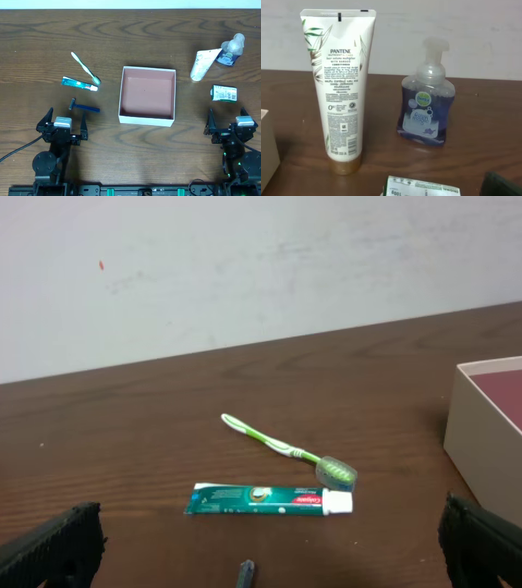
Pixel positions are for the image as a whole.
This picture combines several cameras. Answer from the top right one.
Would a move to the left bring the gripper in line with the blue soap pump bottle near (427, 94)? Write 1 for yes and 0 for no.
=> 0
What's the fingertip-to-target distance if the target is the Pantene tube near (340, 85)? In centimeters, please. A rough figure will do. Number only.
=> 17
